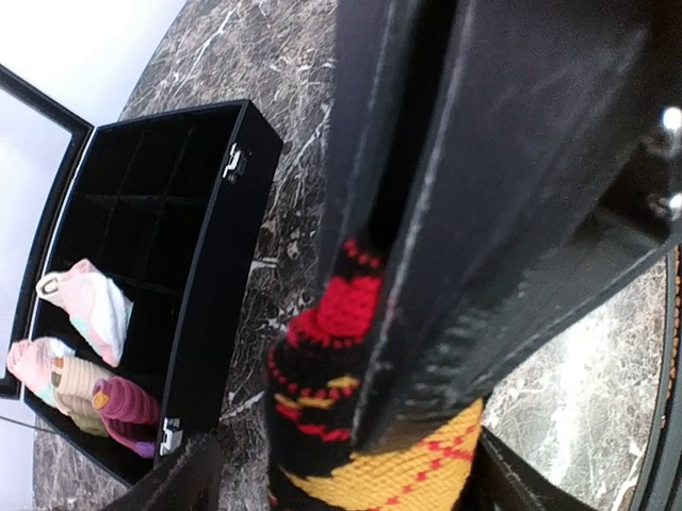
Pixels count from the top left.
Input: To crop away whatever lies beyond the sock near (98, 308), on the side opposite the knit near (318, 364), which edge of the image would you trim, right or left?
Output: left
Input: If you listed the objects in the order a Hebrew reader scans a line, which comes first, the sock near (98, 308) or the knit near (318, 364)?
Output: the knit
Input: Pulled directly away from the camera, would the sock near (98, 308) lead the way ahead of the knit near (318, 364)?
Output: yes
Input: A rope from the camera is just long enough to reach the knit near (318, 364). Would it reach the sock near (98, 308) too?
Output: no
